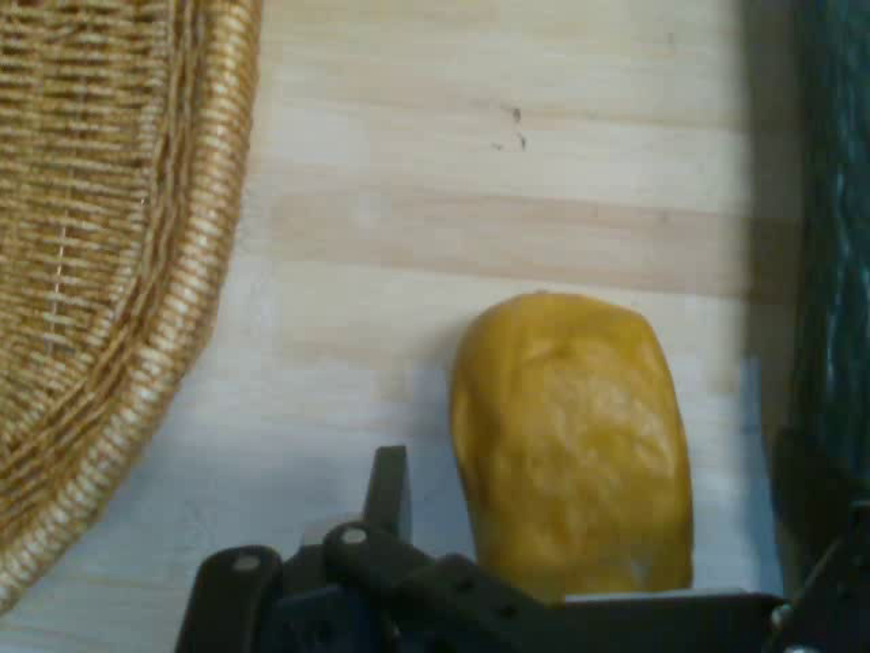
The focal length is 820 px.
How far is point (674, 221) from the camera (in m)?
0.231
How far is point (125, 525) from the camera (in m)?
0.232
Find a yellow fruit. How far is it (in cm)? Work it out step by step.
Position in the image: (566, 425)
Endpoints: (457, 457), (683, 432)
Size in pixels = sqrt((683 - 457)^2 + (457 - 432)^2) = 227 px
Physical size ≈ 5.1 cm
Depth = focal length * physical size / size in pixels = 820 * 5.1 / 227 = 18.4 cm
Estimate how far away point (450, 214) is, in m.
0.234
